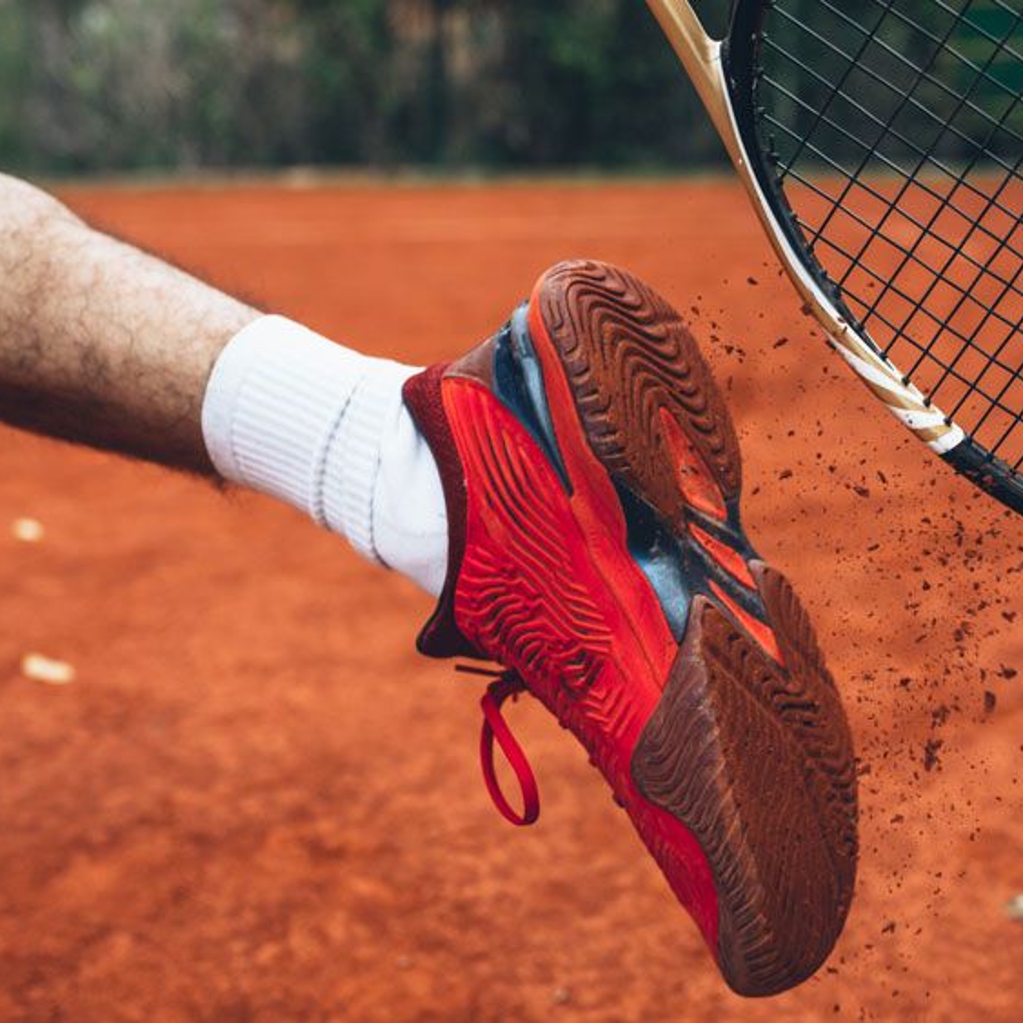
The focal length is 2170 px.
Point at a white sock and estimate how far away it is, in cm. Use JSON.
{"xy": [327, 444], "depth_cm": 87.4}
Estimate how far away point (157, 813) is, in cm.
102.8
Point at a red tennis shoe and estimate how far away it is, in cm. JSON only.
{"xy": [644, 611], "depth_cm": 82.3}
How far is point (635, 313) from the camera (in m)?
0.840
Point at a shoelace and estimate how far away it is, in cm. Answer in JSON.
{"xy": [507, 744], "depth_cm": 87.1}
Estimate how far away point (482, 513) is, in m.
0.841
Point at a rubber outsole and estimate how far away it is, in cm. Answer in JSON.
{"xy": [720, 676], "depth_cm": 80.6}
